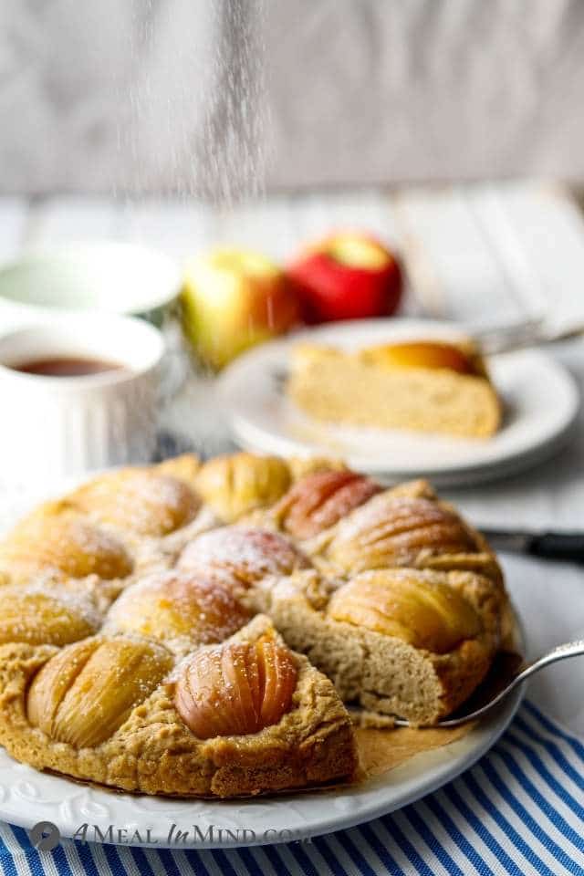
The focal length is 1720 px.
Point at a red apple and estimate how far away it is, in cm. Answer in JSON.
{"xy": [347, 278], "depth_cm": 107.3}
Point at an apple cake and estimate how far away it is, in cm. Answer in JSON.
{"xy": [398, 388], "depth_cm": 95.9}
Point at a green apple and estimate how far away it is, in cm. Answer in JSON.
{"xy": [234, 304], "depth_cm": 101.8}
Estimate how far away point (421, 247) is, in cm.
123.3
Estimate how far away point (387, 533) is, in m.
0.758
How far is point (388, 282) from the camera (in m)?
1.083
